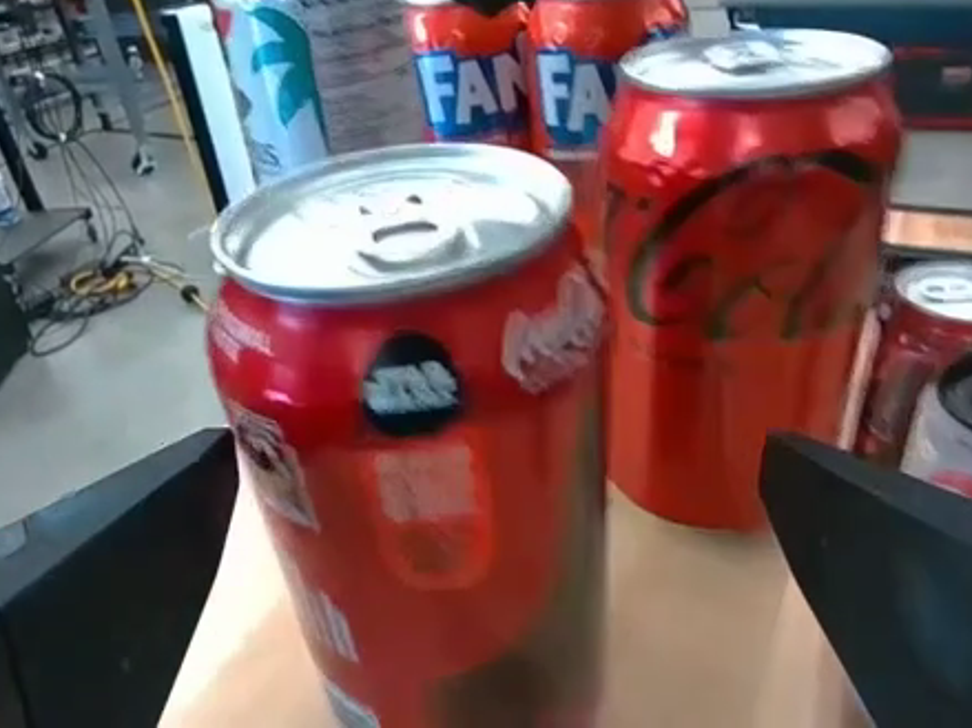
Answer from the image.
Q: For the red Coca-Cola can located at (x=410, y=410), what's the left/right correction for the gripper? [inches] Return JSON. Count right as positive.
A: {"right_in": -0.5}
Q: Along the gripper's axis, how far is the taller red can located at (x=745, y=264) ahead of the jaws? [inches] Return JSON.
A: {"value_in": 2.0}
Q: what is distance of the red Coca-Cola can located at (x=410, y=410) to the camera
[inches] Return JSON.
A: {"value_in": 3.8}
